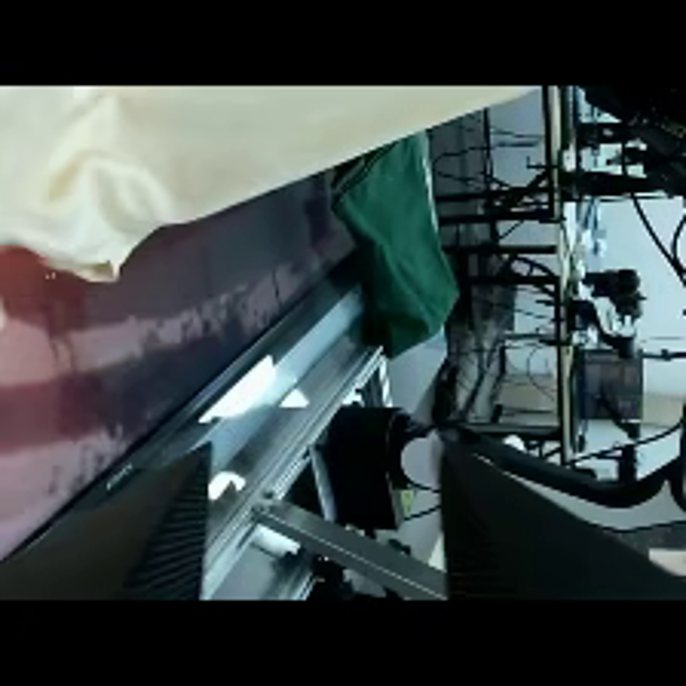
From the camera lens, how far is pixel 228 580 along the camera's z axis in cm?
66.1

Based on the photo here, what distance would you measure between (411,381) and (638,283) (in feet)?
6.966

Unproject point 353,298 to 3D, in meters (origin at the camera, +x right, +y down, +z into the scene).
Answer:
(0.043, -0.071, 0.923)

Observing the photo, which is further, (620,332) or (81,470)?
(620,332)

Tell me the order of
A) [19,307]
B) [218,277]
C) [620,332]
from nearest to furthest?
[19,307]
[218,277]
[620,332]

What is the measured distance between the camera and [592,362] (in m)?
2.978

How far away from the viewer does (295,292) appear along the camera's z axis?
0.797m

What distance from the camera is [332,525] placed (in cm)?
65.4

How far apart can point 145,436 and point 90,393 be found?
7.4cm

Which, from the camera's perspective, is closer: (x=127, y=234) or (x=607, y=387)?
(x=127, y=234)

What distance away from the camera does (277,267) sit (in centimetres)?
75.7

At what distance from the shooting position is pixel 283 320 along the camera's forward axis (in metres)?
0.779

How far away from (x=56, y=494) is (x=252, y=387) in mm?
247

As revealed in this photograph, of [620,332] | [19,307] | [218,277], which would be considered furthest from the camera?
[620,332]

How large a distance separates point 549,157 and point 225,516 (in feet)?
6.829

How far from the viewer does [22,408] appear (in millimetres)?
467

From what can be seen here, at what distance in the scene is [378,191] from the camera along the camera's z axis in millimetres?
890

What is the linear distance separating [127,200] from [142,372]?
0.133m

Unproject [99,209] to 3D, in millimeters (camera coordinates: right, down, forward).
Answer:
(-150, -99, 502)

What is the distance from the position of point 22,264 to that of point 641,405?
3.041m

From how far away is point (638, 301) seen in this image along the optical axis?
2771 mm

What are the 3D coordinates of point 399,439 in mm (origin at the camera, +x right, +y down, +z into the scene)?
(86, 91, 790)

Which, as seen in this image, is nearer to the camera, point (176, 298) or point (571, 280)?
point (176, 298)
